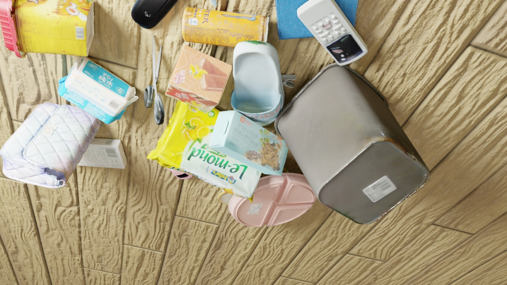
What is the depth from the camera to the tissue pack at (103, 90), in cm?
74.4
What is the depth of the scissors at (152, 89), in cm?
71.9
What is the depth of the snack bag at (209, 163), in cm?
78.4
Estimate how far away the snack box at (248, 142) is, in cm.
73.4
